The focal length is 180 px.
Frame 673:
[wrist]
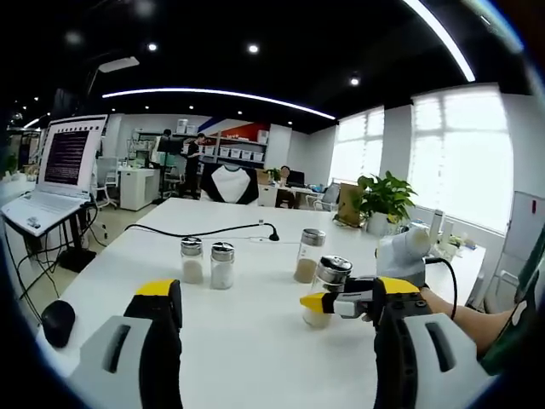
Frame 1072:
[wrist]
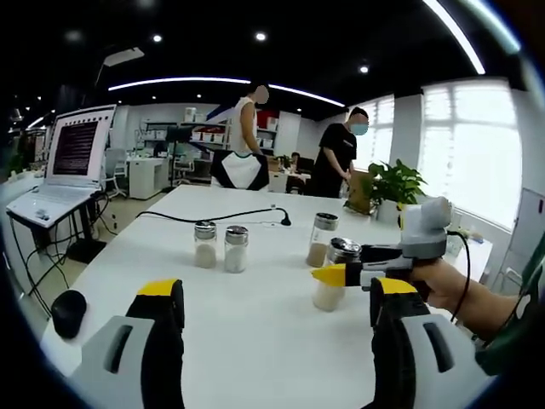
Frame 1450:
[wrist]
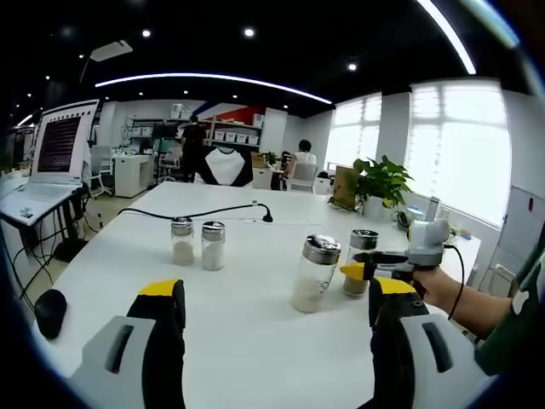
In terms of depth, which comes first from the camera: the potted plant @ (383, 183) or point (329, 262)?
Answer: Point (329, 262).
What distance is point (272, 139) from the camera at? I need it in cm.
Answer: 502.9 cm.
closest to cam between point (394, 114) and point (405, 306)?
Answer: Point (405, 306).
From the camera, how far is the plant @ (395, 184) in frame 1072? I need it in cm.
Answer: 79.5 cm.
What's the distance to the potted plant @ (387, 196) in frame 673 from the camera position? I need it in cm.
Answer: 81.7 cm.
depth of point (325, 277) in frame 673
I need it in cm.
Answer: 23.8 cm.
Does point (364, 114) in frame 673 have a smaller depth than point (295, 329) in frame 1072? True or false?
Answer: False.
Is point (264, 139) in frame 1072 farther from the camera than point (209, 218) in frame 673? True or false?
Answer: True.
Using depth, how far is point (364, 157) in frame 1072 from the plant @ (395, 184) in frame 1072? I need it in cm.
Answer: 294.0 cm.
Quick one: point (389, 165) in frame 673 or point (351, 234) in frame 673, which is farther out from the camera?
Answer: Point (389, 165) in frame 673.
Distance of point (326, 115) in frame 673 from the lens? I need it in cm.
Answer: 369.1 cm.
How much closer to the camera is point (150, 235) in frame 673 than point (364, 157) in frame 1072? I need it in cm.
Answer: 289.0 cm.
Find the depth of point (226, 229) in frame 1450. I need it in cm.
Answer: 50.7 cm.
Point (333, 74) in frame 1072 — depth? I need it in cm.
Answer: 273.0 cm.
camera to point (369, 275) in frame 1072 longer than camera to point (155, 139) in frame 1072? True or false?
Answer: False.
